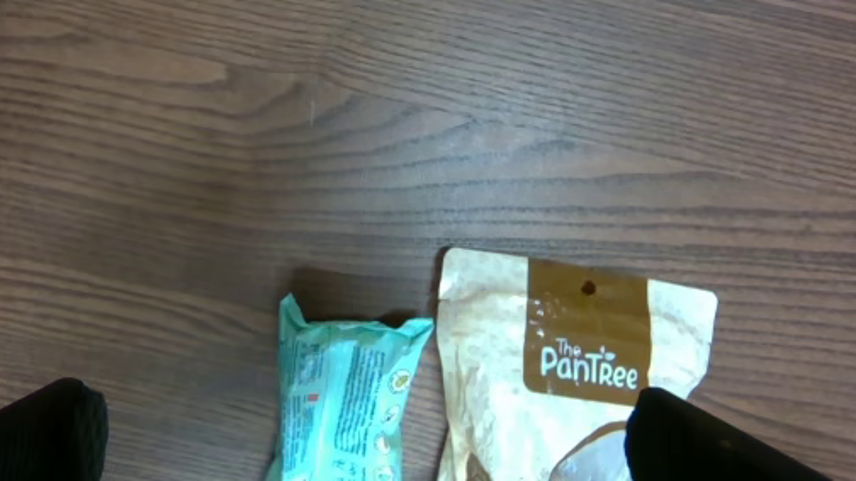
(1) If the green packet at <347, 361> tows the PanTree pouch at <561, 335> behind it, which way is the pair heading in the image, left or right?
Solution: left
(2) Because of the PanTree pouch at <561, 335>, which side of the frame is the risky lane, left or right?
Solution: right
